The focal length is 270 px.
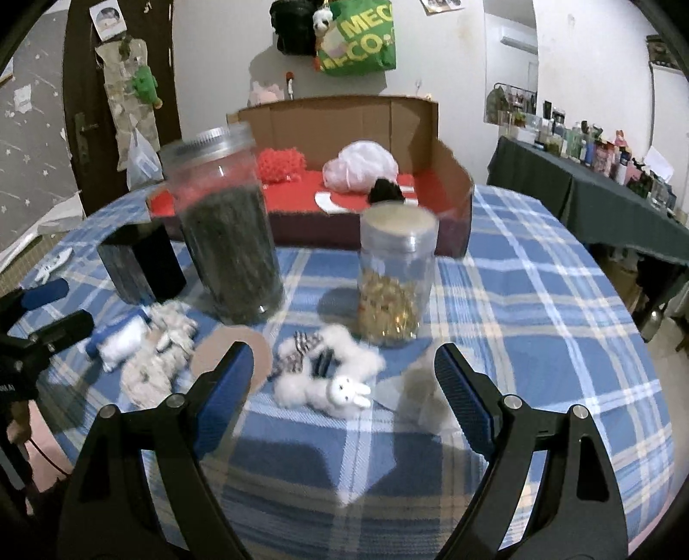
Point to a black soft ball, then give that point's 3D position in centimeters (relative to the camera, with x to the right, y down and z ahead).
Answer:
(385, 191), at (5.1, -9.9, 30.2)

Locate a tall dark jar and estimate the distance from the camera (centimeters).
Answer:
[228,241], 13.9 centimeters

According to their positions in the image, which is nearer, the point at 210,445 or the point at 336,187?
the point at 210,445

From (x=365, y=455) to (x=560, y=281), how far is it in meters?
0.232

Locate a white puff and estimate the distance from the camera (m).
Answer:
[362,166], 0.327 m

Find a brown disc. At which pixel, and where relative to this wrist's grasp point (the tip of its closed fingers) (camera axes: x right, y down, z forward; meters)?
(212, 350), offset (-0.083, 0.011, 0.020)

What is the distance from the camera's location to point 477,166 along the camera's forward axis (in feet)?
3.774

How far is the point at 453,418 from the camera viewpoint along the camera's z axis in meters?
0.113

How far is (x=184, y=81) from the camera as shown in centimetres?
108.6

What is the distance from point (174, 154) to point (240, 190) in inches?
1.68

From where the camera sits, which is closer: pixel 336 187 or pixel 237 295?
pixel 237 295

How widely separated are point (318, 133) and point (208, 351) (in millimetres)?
401

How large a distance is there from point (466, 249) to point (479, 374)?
6.50 inches

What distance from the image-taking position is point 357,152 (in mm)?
333

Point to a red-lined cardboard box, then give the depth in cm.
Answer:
(452, 214), 19.8 cm

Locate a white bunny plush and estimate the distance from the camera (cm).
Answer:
(327, 383), 12.7 cm

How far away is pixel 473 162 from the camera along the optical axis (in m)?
1.142

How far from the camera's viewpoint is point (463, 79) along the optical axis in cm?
90.1

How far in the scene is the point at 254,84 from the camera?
1.092 meters

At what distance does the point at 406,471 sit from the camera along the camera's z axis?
9.7cm

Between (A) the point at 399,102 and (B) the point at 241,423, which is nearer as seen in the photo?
(B) the point at 241,423

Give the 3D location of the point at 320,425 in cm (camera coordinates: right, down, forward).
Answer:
(-1.1, 7.6, 12.0)

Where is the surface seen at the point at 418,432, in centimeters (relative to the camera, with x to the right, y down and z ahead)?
(3.8, 7.9, 11.2)
